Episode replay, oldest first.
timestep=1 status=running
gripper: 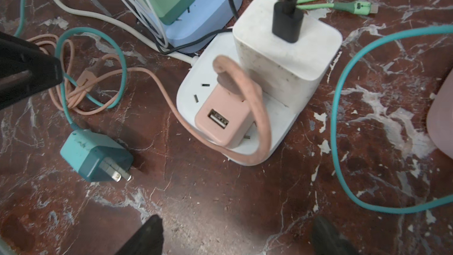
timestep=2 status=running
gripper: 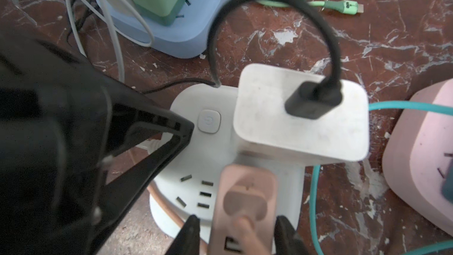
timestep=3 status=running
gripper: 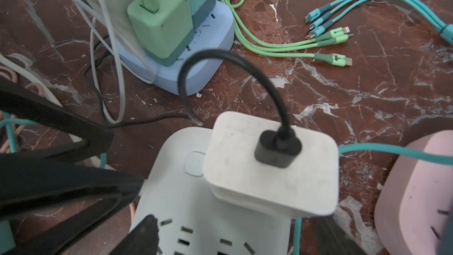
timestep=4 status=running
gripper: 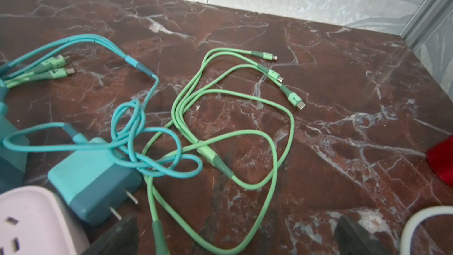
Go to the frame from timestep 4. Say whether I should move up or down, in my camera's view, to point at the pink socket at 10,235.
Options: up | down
down
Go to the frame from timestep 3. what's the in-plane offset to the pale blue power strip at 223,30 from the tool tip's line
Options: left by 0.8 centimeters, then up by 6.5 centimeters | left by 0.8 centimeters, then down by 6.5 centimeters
left by 0.8 centimeters, then up by 6.5 centimeters
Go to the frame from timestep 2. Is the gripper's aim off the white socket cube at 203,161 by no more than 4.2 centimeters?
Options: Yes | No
Yes
